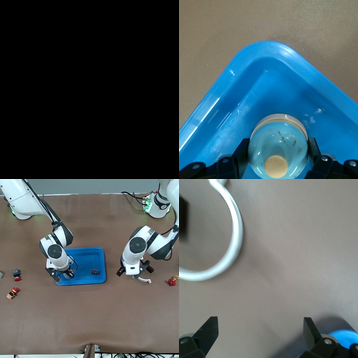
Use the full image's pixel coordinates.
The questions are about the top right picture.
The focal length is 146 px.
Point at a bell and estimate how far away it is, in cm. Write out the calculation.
Position in the image: (278, 141)
Endpoints: (248, 147), (308, 147)
Size in the image = 308 − 248 = 60 px
True size ≈ 5.5 cm
Distance = focal length × true size / size in the image = 146 × 5.5 / 60 = 13.4 cm
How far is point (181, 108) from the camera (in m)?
0.159
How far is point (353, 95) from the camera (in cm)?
15.6
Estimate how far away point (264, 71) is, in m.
0.147
